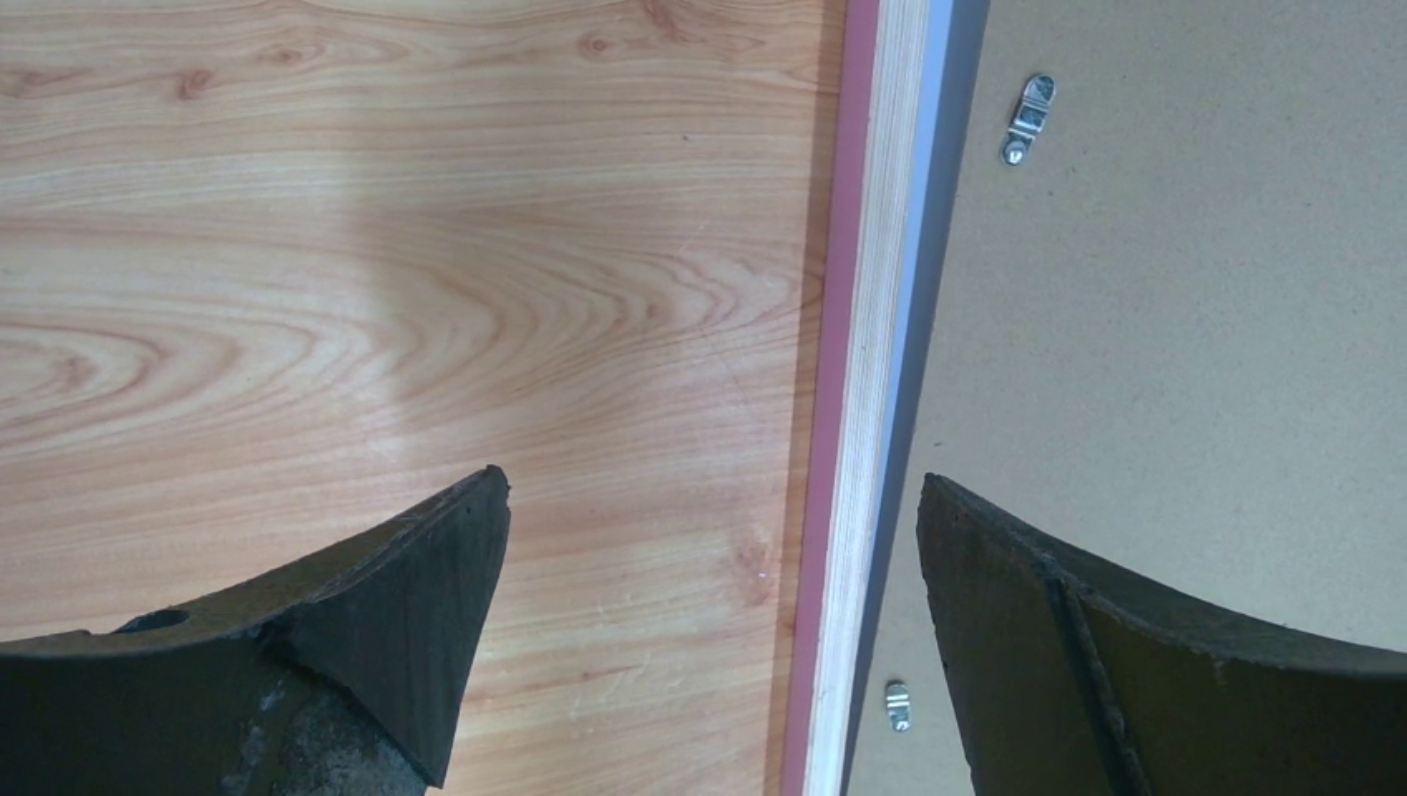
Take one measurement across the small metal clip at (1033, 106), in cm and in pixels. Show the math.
True size ≈ 3.0 cm
Edge pixels: (1010, 165), (1047, 74)
Size in the image = √((1047 - 1010)² + (165 - 74)²) = 98 px
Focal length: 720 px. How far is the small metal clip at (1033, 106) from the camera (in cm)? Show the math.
Depth = focal length × true size / size in the image = 720 × 3.0 / 98 = 22.0 cm
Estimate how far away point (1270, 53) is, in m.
0.249
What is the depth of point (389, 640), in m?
0.094
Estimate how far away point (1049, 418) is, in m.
0.267
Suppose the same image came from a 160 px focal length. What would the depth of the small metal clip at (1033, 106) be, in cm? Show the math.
Depth = focal length × true size / size in the image = 160 × 3.0 / 98 = 4.9 cm
